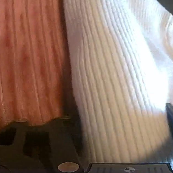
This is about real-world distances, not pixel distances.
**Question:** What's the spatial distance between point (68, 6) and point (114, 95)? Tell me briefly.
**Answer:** About 8.5 cm.

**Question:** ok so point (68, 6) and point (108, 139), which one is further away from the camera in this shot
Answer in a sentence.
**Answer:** I think point (68, 6).

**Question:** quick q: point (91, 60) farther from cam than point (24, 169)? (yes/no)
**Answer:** Yes.

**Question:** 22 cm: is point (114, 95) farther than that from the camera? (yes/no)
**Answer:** No.

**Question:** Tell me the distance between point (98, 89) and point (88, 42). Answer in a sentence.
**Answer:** I get 3.5 cm.

